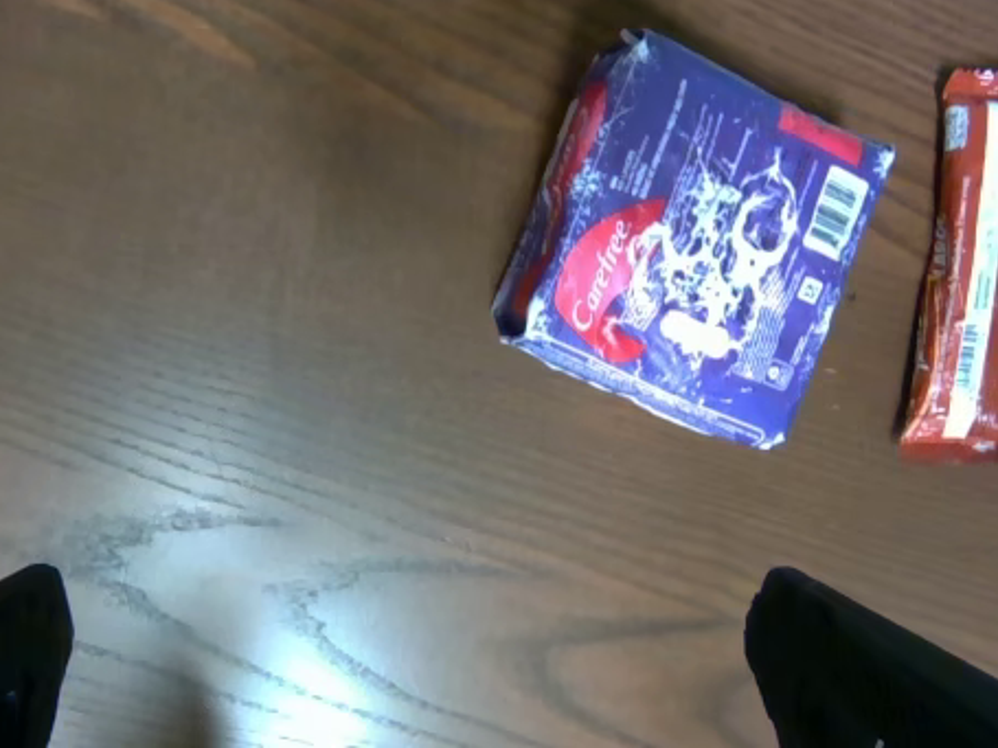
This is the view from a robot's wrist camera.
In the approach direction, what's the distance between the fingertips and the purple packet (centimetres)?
17.5cm.
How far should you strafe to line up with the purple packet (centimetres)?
9.7cm right.
